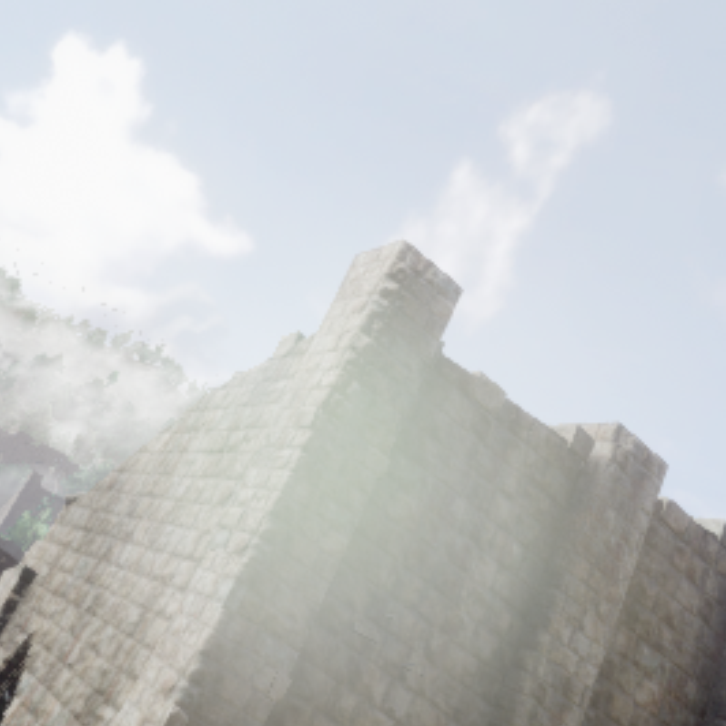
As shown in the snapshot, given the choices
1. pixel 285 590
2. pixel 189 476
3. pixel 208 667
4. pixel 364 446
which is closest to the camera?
pixel 208 667

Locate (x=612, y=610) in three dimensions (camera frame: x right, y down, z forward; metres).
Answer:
(3.79, 3.90, 15.05)

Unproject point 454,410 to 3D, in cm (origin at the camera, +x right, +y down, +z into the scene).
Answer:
(130, 73, 1424)

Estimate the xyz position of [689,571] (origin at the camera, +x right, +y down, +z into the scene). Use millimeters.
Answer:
(5467, 3605, 16717)

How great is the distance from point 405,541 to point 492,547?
1.64m

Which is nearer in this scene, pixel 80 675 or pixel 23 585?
pixel 80 675

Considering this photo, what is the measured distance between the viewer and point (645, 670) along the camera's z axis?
15890mm

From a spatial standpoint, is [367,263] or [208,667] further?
[367,263]

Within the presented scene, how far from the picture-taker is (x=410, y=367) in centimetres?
1336

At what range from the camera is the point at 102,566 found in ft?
53.4

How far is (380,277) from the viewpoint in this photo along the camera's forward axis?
527 inches

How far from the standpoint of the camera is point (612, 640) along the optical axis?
15.5m

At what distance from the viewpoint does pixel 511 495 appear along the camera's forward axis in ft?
48.1

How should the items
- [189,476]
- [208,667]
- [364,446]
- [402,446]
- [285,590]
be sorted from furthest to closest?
1. [189,476]
2. [402,446]
3. [364,446]
4. [285,590]
5. [208,667]

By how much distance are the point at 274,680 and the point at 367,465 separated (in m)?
3.17

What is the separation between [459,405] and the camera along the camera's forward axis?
14.3 m

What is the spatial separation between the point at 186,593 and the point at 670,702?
8.76 metres

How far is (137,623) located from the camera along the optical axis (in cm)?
1361

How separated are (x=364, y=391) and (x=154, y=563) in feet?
16.1

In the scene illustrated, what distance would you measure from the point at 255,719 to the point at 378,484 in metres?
3.73

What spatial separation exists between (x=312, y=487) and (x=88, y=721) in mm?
5049

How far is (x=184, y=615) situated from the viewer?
1197cm
